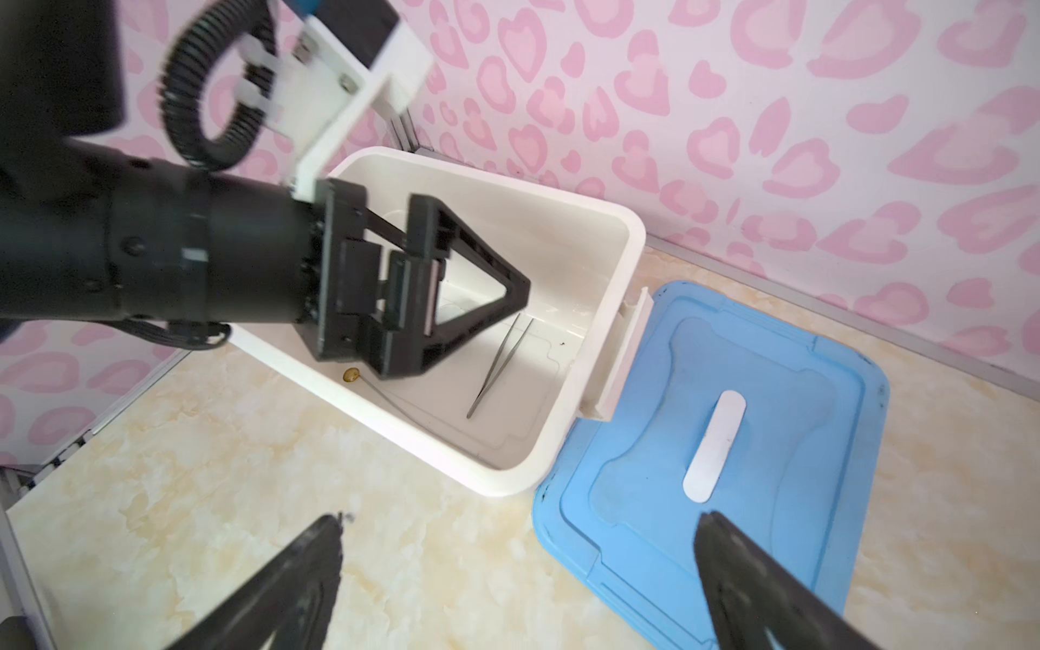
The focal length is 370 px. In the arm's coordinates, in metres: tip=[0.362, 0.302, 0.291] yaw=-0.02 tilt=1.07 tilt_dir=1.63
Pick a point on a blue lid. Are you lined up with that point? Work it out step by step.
Blue lid: pixel (615, 515)
Going straight down, the gripper lands at: (555, 574)
Error right in the picture ≈ 0.057 m
Error up in the picture ≈ 0.041 m
Picture right, in the arm's axes = (cos(yaw), sin(yaw)) = (cos(-0.02), sin(-0.02)) = (1.000, -0.020)
Picture up, in the arm's axes = (-sin(yaw), cos(yaw)) = (0.020, 1.000)
Move = error right · picture right + error up · picture up = 0.057 · (1.000, -0.020) + 0.041 · (0.020, 1.000) = (0.058, 0.040) m
Goal = tip + move = (0.362, 0.302) + (0.058, 0.040) = (0.420, 0.342) m
Length of the move = √(0.058² + 0.040²) = 0.070 m
Lined up (within 0.02 m)? 0.070 ≥ 0.02, so no
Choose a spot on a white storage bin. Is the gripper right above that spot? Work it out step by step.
White storage bin: pixel (572, 240)
Going straight down, the gripper lands at: (555, 574)
Error right in the picture ≈ 0.037 m
Error up in the picture ≈ 0.248 m
Picture right, in the arm's axes = (cos(yaw), sin(yaw)) = (cos(-0.02), sin(-0.02)) = (1.000, -0.020)
Picture up, in the arm's axes = (-sin(yaw), cos(yaw)) = (0.020, 1.000)
Move = error right · picture right + error up · picture up = 0.037 · (1.000, -0.020) + 0.248 · (0.020, 1.000) = (0.042, 0.247) m
Goal = tip + move = (0.362, 0.302) + (0.042, 0.247) = (0.404, 0.549) m
Length of the move = √(0.042² + 0.247²) = 0.251 m
Lined up (within 0.02 m)? 0.251 ≥ 0.02, so no
